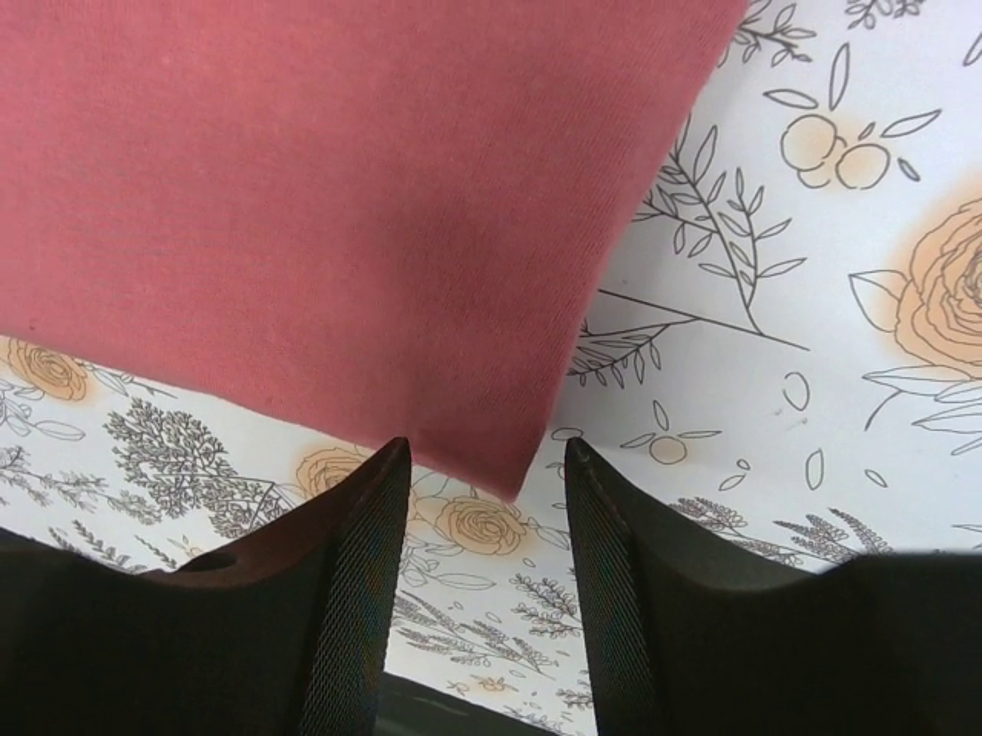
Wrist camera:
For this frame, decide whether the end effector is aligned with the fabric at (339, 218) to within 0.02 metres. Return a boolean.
False

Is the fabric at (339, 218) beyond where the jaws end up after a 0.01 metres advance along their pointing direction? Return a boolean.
True

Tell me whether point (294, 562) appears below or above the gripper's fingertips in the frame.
Below

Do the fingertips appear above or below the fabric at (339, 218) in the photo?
Below

